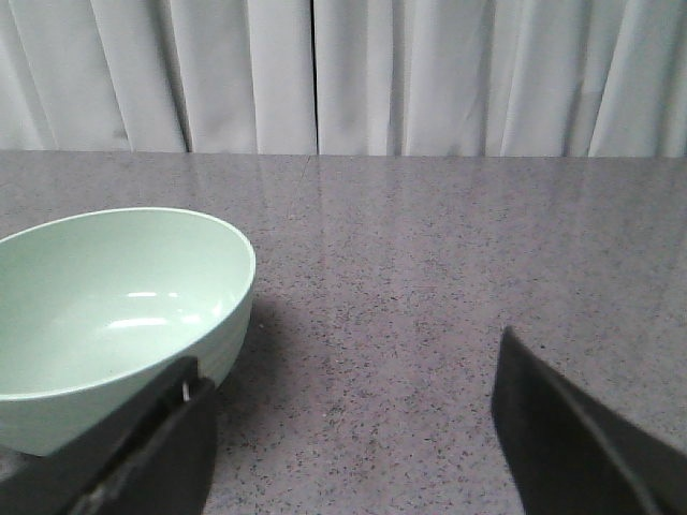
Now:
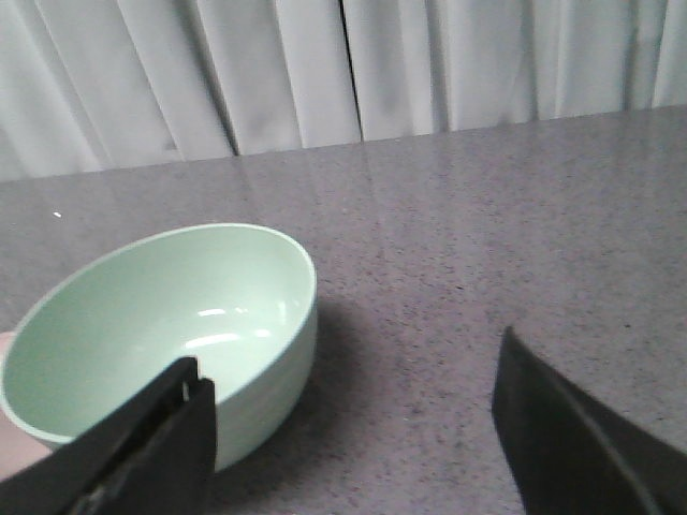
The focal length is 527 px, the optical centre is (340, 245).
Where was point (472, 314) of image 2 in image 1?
[402, 324]
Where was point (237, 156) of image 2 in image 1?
[190, 152]
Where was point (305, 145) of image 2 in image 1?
[260, 151]
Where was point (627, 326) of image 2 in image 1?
[542, 347]
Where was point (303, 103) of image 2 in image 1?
[263, 110]
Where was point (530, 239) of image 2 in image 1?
[464, 261]
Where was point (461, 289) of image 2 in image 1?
[394, 299]
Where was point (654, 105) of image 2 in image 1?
[590, 155]
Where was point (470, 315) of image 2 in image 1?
[399, 324]
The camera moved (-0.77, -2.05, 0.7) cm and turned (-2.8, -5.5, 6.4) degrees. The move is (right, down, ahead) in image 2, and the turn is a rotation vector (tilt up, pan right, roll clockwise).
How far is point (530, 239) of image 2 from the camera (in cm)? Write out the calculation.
In image 1: (464, 261)
Lens distortion: small
Corrected for the turn = (464, 261) rotated by (2.8, 5.5, -6.4) degrees = (518, 218)
Parallax in y = 218 - 239 = -21 px
Pixels from centre = 218 - 245 = -27 px
Depth = (focal length * move down - pixels from centre * move ahead) / parallax = (527 * (-2.05) - (-27) * 0.7) / (-21) = (-1080.35 - (-18.9)) / (-21) = -1061.45 / (-21) = 50.5 cm
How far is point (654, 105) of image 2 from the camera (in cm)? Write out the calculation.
In image 1: (590, 155)
Lens distortion: small
Corrected for the turn = (590, 155) rotated by (2.8, 5.5, -6.4) degrees = (644, 91)
Parallax in y = 91 - 105 = -14 px
Pixels from centre = 91 - 245 = -154 px
Depth = (focal length * move down - pixels from centre * move ahead) / parallax = (527 * (-2.05) - (-154) * 0.7) / (-14) = (-1080.35 - (-107.8)) / (-14) = -972.55 / (-14) = 69.5 cm
